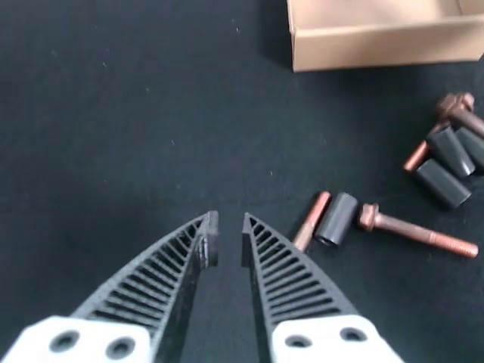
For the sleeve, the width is 0.017 m.
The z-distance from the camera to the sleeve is 0.224 m.
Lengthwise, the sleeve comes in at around 0.036 m.
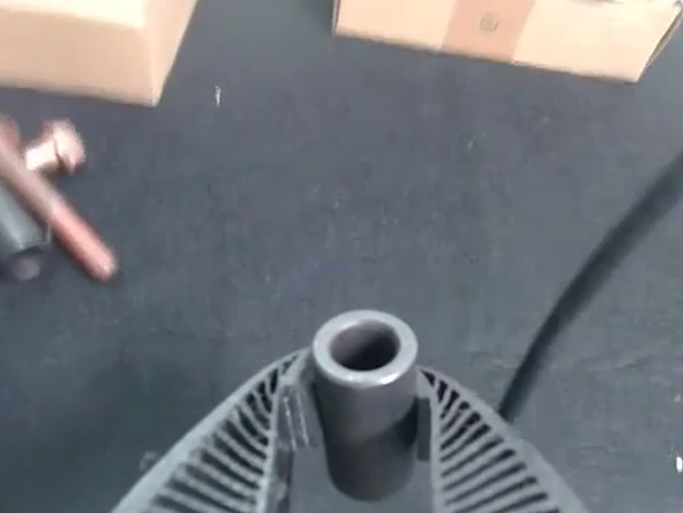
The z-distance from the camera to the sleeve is 0.114 m.
